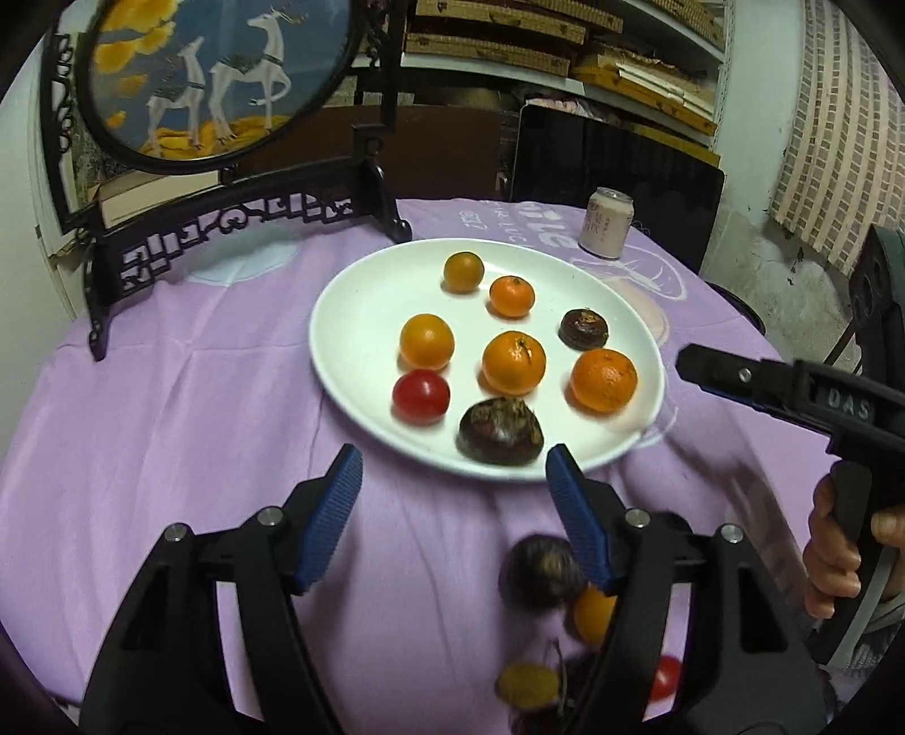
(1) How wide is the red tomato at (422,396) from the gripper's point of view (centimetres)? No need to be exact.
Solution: 3 cm.
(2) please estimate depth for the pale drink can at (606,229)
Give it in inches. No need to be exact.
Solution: 16 in.
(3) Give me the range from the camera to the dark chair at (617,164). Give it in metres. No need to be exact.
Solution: 0.93 m.
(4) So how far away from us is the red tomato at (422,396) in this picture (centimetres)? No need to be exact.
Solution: 18 cm.
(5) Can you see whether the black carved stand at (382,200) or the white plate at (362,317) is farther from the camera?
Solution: The black carved stand.
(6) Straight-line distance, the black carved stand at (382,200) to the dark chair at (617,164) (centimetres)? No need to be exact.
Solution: 96 cm.
